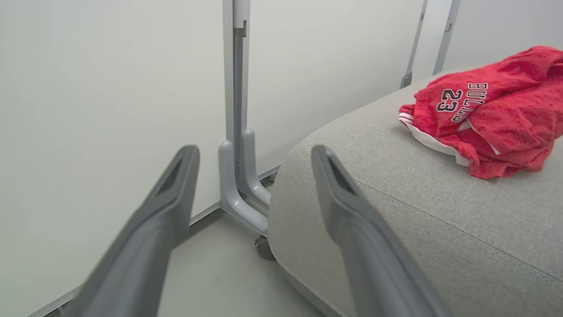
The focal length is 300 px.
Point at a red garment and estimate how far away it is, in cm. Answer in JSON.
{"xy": [497, 109], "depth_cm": 34.6}
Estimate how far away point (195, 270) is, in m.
0.655
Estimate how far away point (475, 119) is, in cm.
36.6
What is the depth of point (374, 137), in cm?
46.5
